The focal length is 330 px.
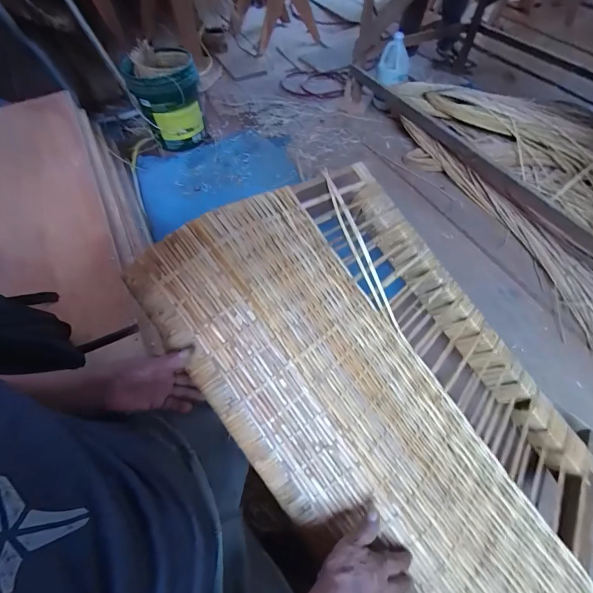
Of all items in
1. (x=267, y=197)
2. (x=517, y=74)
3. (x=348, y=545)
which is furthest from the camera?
(x=517, y=74)

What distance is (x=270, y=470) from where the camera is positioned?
1.519ft

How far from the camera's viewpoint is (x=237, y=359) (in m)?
0.474

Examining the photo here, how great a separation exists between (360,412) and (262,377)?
15.2cm

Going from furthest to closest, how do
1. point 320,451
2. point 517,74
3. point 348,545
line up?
point 517,74
point 320,451
point 348,545

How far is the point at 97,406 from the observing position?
40.4 cm

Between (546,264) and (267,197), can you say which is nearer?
(267,197)

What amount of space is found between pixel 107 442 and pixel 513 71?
248.9cm

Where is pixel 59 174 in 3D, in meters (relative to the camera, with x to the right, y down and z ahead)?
(-0.738, -0.379, 1.020)

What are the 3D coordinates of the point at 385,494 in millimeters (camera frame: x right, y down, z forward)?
(125, 276, 457)

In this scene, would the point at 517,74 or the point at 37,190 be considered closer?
the point at 37,190

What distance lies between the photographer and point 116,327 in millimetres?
692

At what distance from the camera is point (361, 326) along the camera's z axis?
1.797ft

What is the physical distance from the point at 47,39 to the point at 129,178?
27.85 inches

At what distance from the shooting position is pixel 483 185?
1.284m

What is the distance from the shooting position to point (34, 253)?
0.784 metres

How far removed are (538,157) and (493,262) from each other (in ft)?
1.694

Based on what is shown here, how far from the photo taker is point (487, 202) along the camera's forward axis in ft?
4.204

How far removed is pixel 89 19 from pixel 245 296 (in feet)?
7.872

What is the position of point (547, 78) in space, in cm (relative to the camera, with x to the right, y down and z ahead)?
(129.5, -112.3, 169.1)

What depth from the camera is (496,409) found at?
0.753m

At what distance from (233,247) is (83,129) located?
114.6 centimetres

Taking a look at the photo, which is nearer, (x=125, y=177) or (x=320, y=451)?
(x=320, y=451)
